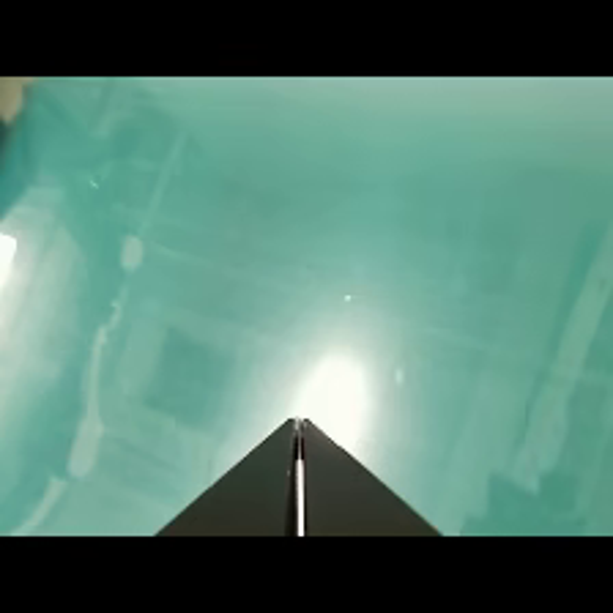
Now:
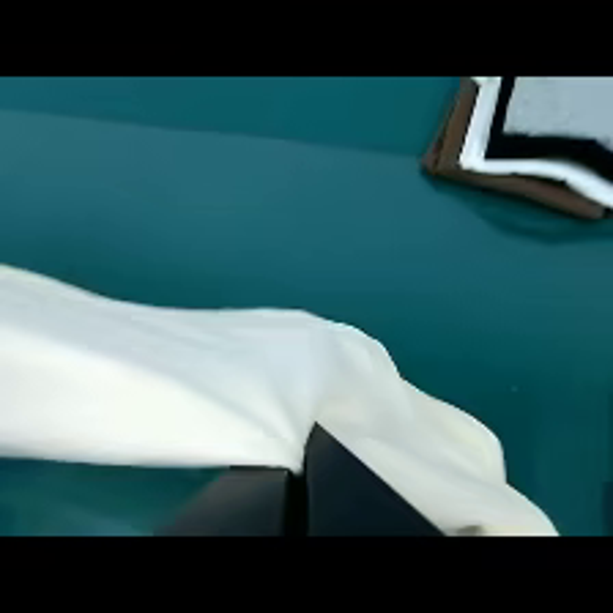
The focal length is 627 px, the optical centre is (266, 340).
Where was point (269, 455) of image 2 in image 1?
moved
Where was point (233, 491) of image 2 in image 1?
on the gripper
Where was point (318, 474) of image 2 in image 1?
on the gripper
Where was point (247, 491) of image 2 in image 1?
on the gripper
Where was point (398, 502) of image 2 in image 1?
on the gripper
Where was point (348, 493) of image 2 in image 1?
on the gripper
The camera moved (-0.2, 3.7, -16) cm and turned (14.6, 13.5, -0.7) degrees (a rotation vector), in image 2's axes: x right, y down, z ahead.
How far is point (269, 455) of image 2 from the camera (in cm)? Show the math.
Match in image 1: it moved, so can't triangulate
Depth ≈ 14.0 cm
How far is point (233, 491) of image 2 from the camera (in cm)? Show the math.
Match in image 1: it moves with the camera, so can't triangulate
Depth ≈ 12.2 cm
